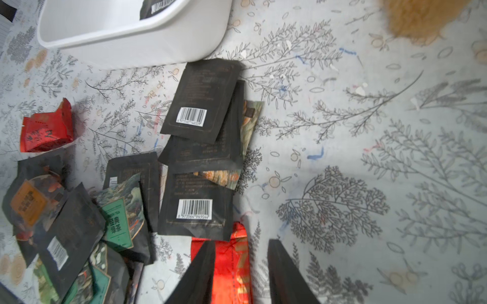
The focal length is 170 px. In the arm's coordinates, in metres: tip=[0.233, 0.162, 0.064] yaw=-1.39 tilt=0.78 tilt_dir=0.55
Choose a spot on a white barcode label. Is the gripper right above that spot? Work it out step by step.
White barcode label: at (193, 209)
Spot straight below the gripper: (263, 232)
Error right in the image ~ -0.061 m
Error up in the image ~ 0.015 m
Image right, in the arm's axes = (cos(yaw), sin(yaw)) = (cos(-1.39), sin(-1.39)) = (0.180, -0.984)
Image up, in the arm's axes = (-sin(yaw), cos(yaw)) = (0.984, 0.180)
Move = error right * image right + error up * image up = -0.061 * (0.180, -0.984) + 0.015 * (0.984, 0.180) = (0.004, 0.063) m
Target = tip + move = (0.233, 0.162) + (0.004, 0.063) = (0.237, 0.225) m
Length of the move = sqrt(0.004**2 + 0.063**2) = 0.063 m
Lined up (within 0.02 m)? 0.063 >= 0.02, so no
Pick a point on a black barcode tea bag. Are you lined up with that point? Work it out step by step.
Black barcode tea bag: at (196, 112)
Spot straight below the gripper: (263, 232)
Error right in the image ~ -0.059 m
Error up in the image ~ 0.101 m
Image right, in the arm's axes = (cos(yaw), sin(yaw)) = (cos(-1.39), sin(-1.39)) = (0.180, -0.984)
Image up, in the arm's axes = (-sin(yaw), cos(yaw)) = (0.984, 0.180)
Move = error right * image right + error up * image up = -0.059 * (0.180, -0.984) + 0.101 * (0.984, 0.180) = (0.089, 0.076) m
Target = tip + move = (0.233, 0.162) + (0.089, 0.076) = (0.322, 0.238) m
Length of the move = sqrt(0.089**2 + 0.076**2) = 0.117 m
Lined up (within 0.02 m)? 0.117 >= 0.02, so no
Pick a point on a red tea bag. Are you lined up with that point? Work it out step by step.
Red tea bag: at (46, 132)
Spot straight below the gripper: (263, 232)
Error right in the image ~ -0.296 m
Error up in the image ~ 0.107 m
Image right, in the arm's axes = (cos(yaw), sin(yaw)) = (cos(-1.39), sin(-1.39)) = (0.180, -0.984)
Image up, in the arm's axes = (-sin(yaw), cos(yaw)) = (0.984, 0.180)
Move = error right * image right + error up * image up = -0.296 * (0.180, -0.984) + 0.107 * (0.984, 0.180) = (0.052, 0.311) m
Target = tip + move = (0.233, 0.162) + (0.052, 0.311) = (0.285, 0.473) m
Length of the move = sqrt(0.052**2 + 0.311**2) = 0.315 m
Lined up (within 0.02 m)? 0.315 >= 0.02, so no
